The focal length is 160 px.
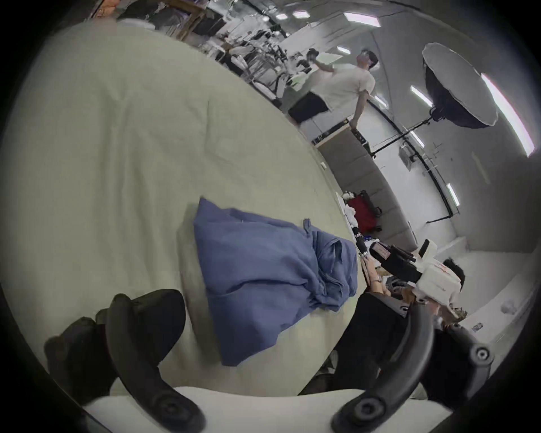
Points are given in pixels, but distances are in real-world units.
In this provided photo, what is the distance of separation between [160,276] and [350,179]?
127.1cm

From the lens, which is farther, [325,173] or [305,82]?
[305,82]

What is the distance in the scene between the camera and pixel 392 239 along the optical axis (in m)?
0.862

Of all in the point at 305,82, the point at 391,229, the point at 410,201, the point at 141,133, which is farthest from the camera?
the point at 410,201

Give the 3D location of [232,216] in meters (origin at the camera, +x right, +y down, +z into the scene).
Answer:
(-0.043, 0.000, 0.173)

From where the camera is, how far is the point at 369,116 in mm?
5550

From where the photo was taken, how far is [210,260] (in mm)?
127

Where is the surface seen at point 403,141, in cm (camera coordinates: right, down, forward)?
(568.5, -324.2, 480.8)

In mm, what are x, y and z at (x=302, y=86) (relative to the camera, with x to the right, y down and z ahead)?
(672, -2794, 2667)

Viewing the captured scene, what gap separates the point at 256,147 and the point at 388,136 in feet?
24.743

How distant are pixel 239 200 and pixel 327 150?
4.302ft

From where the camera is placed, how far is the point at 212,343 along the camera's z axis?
3.95 inches

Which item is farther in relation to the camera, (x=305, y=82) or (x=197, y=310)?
(x=305, y=82)

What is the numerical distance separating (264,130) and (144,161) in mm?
393

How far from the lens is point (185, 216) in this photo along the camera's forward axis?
139 millimetres

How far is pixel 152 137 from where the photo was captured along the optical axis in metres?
0.139

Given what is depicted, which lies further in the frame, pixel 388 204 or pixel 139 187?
pixel 388 204

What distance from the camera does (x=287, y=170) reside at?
413 millimetres

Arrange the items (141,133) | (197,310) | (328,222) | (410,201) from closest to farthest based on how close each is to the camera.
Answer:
(197,310), (141,133), (328,222), (410,201)

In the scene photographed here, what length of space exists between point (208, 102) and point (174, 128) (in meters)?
0.162

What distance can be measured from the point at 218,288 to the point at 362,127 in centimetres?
812.6

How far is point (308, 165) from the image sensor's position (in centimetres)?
63.9

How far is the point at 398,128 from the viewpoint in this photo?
15.483ft
